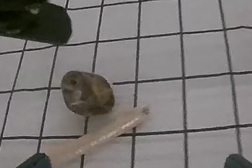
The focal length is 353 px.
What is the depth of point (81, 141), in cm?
25.0
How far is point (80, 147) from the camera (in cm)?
24.9
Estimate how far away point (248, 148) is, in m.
0.231
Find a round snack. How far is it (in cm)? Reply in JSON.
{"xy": [88, 92], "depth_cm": 25.0}
